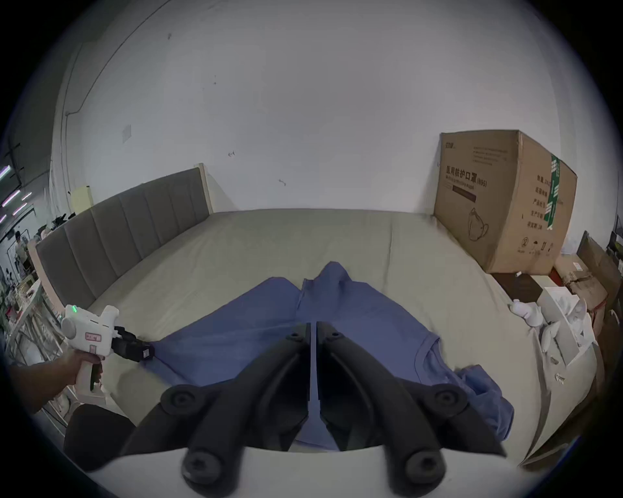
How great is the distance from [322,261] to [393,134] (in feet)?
2.654

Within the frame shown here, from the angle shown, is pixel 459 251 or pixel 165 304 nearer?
pixel 165 304

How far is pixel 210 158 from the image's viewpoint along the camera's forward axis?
1044mm

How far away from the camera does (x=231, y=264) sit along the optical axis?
594 mm

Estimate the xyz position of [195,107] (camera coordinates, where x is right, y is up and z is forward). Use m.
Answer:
(-0.807, 0.987, 0.859)

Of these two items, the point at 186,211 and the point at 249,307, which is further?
the point at 186,211

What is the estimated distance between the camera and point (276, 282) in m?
0.490

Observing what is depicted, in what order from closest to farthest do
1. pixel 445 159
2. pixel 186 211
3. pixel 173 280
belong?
pixel 173 280 → pixel 445 159 → pixel 186 211

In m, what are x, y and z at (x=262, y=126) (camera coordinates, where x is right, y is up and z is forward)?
(-0.283, 0.720, 0.899)

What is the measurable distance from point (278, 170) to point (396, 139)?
699 mm

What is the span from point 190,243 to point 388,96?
4.164 feet

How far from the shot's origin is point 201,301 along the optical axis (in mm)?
433

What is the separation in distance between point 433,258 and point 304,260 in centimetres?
44.4

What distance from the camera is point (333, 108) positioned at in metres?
0.793

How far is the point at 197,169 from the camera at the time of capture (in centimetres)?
102.8

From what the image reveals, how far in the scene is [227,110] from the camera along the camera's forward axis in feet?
2.836

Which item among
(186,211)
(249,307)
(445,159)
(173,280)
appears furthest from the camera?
(186,211)

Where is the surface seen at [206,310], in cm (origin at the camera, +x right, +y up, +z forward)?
(-26.8, -15.7, 40.5)

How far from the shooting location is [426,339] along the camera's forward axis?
0.951 ft

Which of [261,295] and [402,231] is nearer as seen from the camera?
[261,295]

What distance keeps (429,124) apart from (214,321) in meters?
1.271

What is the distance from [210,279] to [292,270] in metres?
0.265

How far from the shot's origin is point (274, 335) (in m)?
0.342
